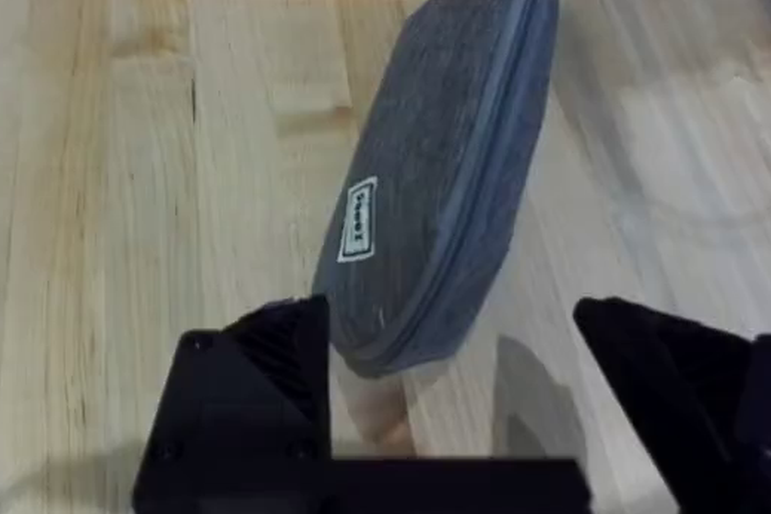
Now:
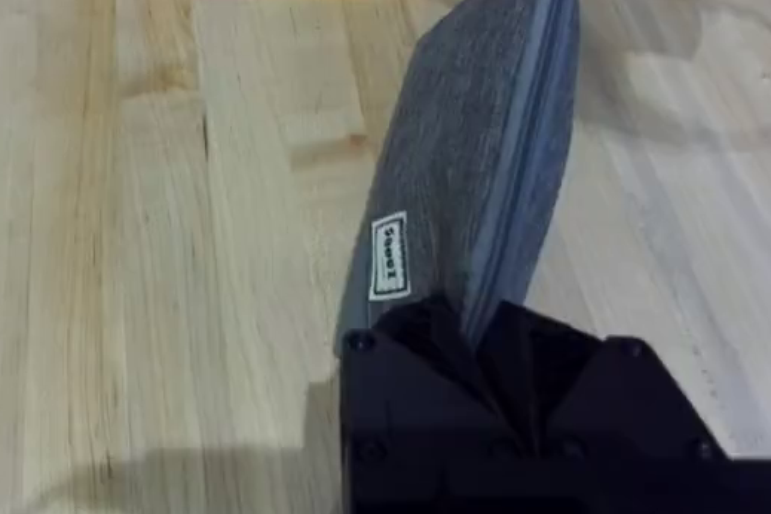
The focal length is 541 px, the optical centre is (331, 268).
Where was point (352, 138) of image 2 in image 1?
[338, 110]
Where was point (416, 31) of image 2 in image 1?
[405, 10]
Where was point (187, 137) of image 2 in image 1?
[175, 99]
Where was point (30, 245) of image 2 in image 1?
[13, 196]
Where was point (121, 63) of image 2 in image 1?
[112, 23]
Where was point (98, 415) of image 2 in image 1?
[75, 363]
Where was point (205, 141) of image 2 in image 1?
[193, 105]
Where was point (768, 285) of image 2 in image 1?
[727, 271]
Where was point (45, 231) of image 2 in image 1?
[29, 182]
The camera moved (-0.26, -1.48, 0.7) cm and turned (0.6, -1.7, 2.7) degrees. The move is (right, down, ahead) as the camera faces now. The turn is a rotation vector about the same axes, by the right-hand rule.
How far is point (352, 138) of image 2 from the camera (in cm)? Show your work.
Match in image 1: (338, 110)
Lens distortion: small
With the camera's turn undone = (338, 110) rotated by (-0.6, 1.7, -2.7) degrees = (347, 116)
Parallax in y = 116 - 138 = -22 px
Pixels from centre = 116 - 268 = -152 px
Depth = (focal length × move down - pixels from centre × move ahead) / parallax = (541 × (-1.48) - (-152) × 0.7) / (-22) = (-800.68 - (-106.4)) / (-22) = -694.28 / (-22) = 31.6 cm
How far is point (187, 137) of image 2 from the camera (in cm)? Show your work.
Match in image 1: (175, 99)
Lens distortion: small
With the camera's turn undone = (175, 99) rotated by (-0.6, 1.7, -2.7) degrees = (185, 114)
Parallax in y = 114 - 137 = -23 px
Pixels from centre = 114 - 268 = -154 px
Depth = (focal length × move down - pixels from centre × move ahead) / parallax = (541 × (-1.48) - (-154) × 0.7) / (-23) = (-800.68 - (-107.8)) / (-23) = -692.88 / (-23) = 30.1 cm
